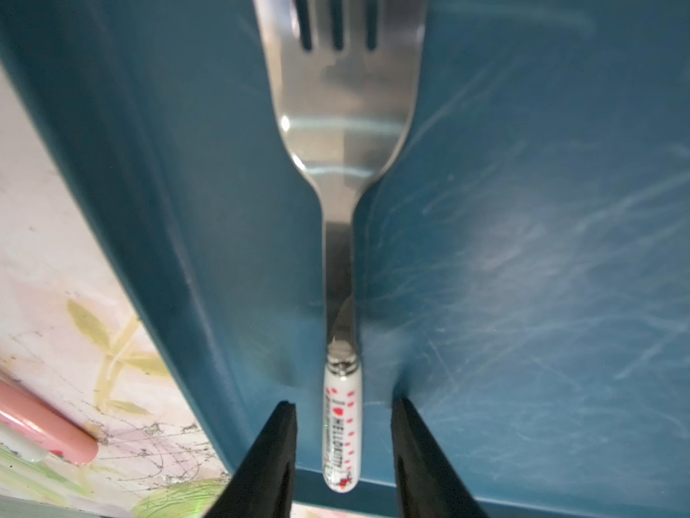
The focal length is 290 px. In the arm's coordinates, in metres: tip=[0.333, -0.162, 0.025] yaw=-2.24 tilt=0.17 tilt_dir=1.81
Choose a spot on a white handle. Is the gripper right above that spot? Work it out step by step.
White handle: at (342, 387)
Going straight down, the gripper lands at: (345, 417)
Offset right in the picture ≈ -0.001 m
Offset up in the picture ≈ 0.020 m
Picture right, in the arm's axes = (cos(yaw), sin(yaw)) = (cos(-2.24), sin(-2.24)) = (-0.620, -0.784)
Picture up, in the arm's axes = (-sin(yaw), cos(yaw)) = (0.784, -0.620)
Move = offset right × picture right + offset up × picture up = -0.001 × (-0.620, -0.784) + 0.020 × (0.784, -0.620) = (0.016, -0.012) m
New position = tip + move = (0.333, -0.162) + (0.016, -0.012) = (0.349, -0.174) m
Length of the move = √(0.016² + (-0.012)²) = 0.02000 m
Lined up (within 0.02 m)? 0.02000 ≥ 0.02, so no
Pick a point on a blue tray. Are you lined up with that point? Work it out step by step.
Blue tray: at (560, 222)
Going straight down, the gripper lands at: (345, 417)
Offset right in the picture ≈ 0.041 m
Offset up in the picture ≈ 0.069 m
Picture right, in the arm's axes = (cos(yaw), sin(yaw)) = (cos(-2.24), sin(-2.24)) = (-0.620, -0.784)
Picture up, in the arm's axes = (-sin(yaw), cos(yaw)) = (0.784, -0.620)
Move = offset right × picture right + offset up × picture up = 0.041 × (-0.620, -0.784) + 0.069 × (0.784, -0.620) = (0.029, -0.075) m
New position = tip + move = (0.333, -0.162) + (0.029, -0.075) = (0.362, -0.237) m
Length of the move = √(0.029² + (-0.075)²) = 0.080 m
Lined up (within 0.02 m)? 0.080 ≥ 0.02, so no
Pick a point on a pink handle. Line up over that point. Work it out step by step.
Pink handle: at (20, 411)
Going straight down, the gripper lands at: (345, 417)
Offset right in the picture ≈ -0.162 m
Offset up in the picture ≈ -0.042 m (measured in the arm's xy plane; from this camera angle, the point appears above the landing spot)
Picture right, in the arm's axes = (cos(yaw), sin(yaw)) = (cos(-2.24), sin(-2.24)) = (-0.620, -0.784)
Picture up, in the arm's axes = (-sin(yaw), cos(yaw)) = (0.784, -0.620)
Move = offset right × picture right + offset up × picture up = -0.162 × (-0.620, -0.784) + (-0.042) × (0.784, -0.620) = (0.068, 0.153) m
New position = tip + move = (0.333, -0.162) + (0.068, 0.153) = (0.401, -0.009) m
Length of the move = √(0.068² + 0.153²) = 0.167 m
Lined up before the move (within 0.02 m)? 0.167 ≥ 0.02, so no
